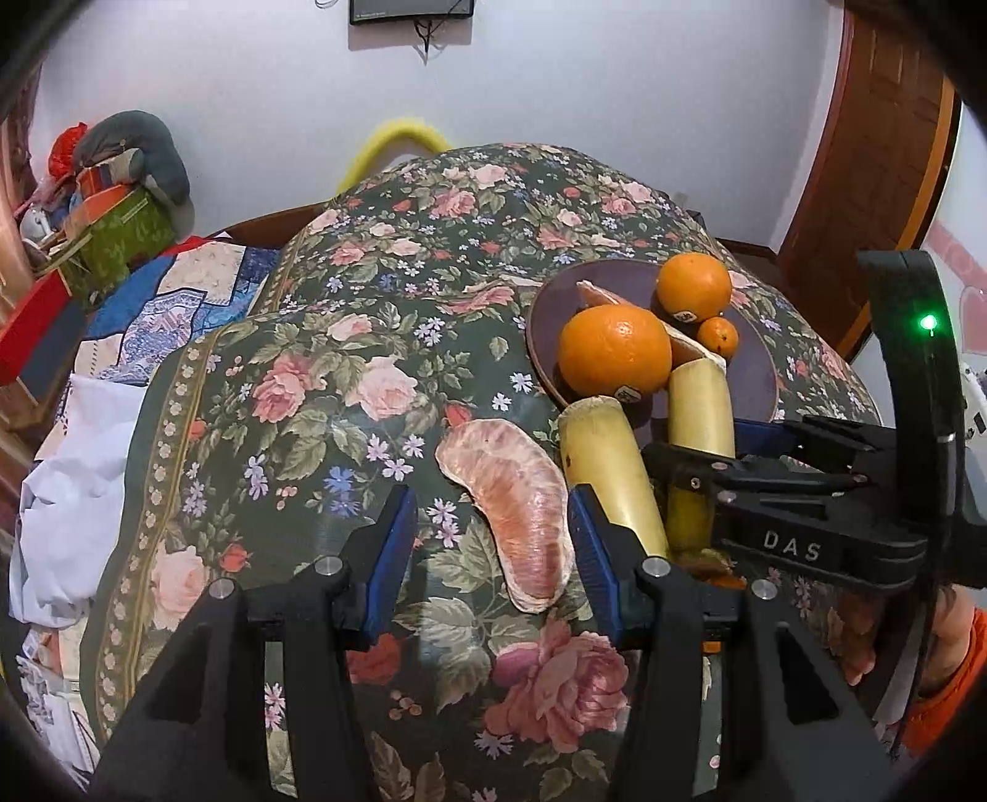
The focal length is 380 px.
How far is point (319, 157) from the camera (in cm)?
105.8
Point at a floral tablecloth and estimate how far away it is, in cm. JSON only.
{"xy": [295, 395], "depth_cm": 20.4}
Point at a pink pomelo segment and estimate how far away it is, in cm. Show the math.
Position in the image: (518, 506)
Edges: (487, 521), (564, 480)
Size in pixels = sqrt((564 - 487)^2 + (521 - 480)^2) = 87 px
True size: about 4.0 cm
Distance = focal length * true size / size in pixels = 380 * 4.0 / 87 = 17.5 cm
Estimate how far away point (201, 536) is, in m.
0.162
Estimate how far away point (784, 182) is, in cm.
142.1
